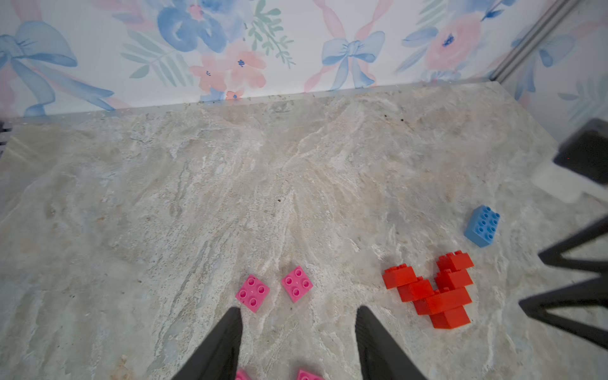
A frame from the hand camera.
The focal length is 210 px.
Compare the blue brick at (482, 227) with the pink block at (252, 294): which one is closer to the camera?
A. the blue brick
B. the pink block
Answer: B
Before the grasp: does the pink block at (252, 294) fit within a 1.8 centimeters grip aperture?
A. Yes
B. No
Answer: B
